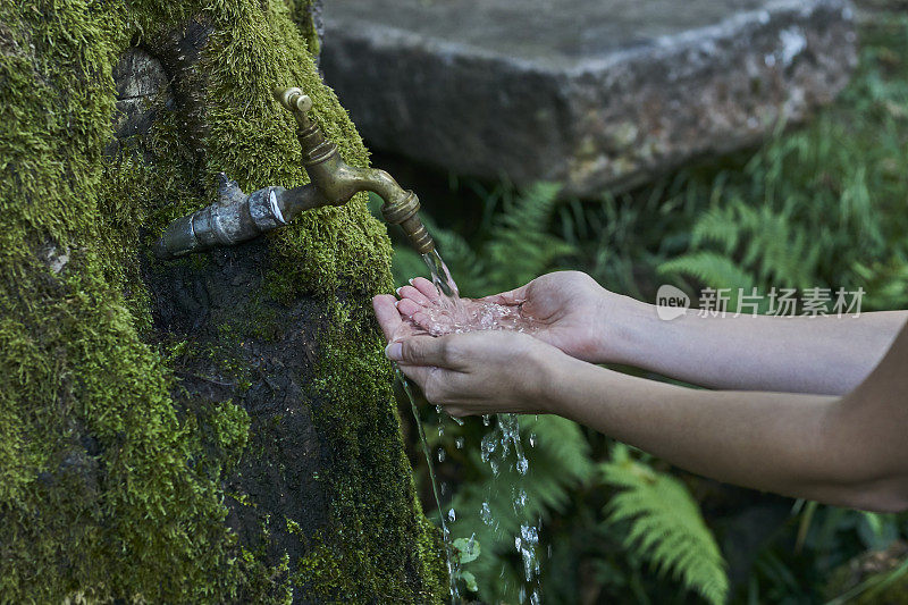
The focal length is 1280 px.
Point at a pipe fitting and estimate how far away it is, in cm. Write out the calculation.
Position in the image: (293, 201)
Endpoints: (164, 233), (393, 178)
Span in the image = √((393 - 164)² + (233 - 178)²) = 236 px
Physical span ≈ 17.5 cm
Depth = focal length × physical span / span in the image = 1280 × 17.5 / 236 = 94.9 cm
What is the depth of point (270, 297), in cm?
99.2
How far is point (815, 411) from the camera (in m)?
0.869
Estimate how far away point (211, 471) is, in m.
0.936
